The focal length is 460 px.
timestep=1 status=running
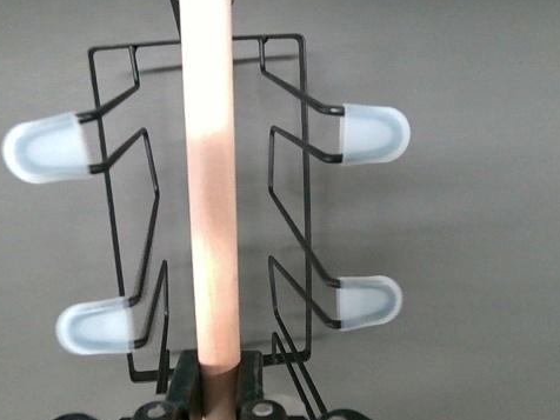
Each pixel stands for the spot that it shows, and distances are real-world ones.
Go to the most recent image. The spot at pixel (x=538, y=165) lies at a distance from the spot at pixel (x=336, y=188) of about 16 cm.
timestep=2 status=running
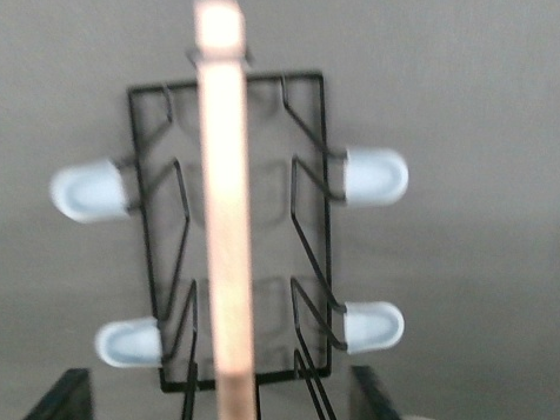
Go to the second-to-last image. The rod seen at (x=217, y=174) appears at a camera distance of 12 cm.
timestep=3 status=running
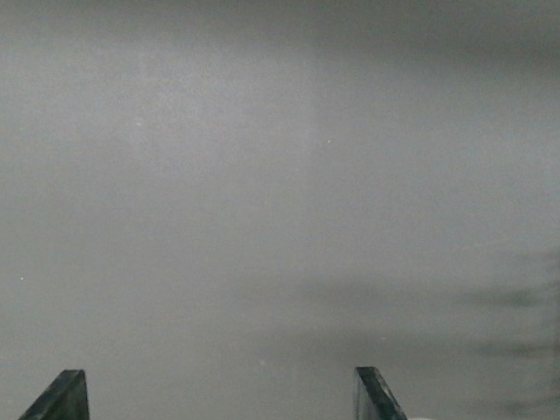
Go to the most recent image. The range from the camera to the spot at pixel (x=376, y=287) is 57 cm.
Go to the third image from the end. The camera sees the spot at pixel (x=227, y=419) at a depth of 14 cm.
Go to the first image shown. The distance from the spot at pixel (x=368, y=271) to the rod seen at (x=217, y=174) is 27 cm.
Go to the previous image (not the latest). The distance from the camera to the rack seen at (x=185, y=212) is 32 cm.
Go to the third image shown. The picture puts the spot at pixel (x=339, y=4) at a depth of 55 cm.
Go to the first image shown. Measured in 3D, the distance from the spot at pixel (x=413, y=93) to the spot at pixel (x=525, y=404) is 29 cm.
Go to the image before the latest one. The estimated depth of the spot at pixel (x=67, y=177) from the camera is 31 cm.
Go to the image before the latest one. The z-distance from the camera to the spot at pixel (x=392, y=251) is 35 cm.
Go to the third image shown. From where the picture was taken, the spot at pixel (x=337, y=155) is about 56 cm away.
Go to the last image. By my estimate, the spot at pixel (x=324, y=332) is 58 cm from the camera.
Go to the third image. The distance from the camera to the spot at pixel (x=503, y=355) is 59 cm.
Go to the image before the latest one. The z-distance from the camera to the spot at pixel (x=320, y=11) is 31 cm.
